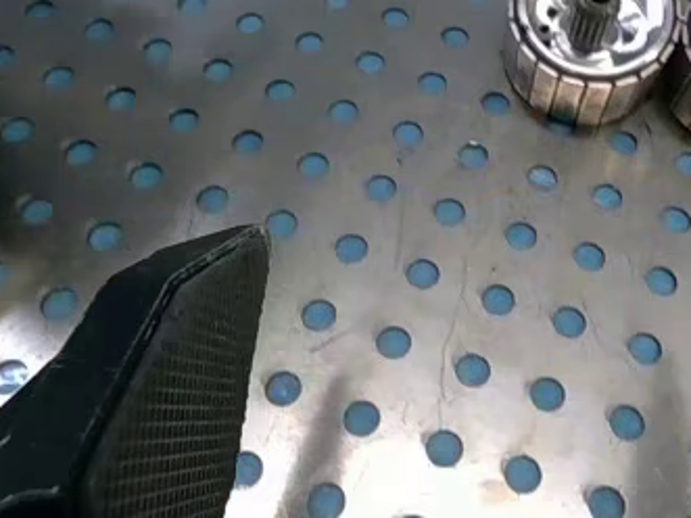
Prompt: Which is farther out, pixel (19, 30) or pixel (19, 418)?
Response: pixel (19, 30)

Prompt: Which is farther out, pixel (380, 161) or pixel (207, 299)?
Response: pixel (380, 161)

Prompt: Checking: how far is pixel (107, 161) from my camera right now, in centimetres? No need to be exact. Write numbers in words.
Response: eighteen centimetres

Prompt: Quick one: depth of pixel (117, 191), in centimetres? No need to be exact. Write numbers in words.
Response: eighteen centimetres

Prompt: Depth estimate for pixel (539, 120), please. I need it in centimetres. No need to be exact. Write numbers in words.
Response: eighteen centimetres

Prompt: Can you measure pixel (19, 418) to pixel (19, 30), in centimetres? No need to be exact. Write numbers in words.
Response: fifteen centimetres

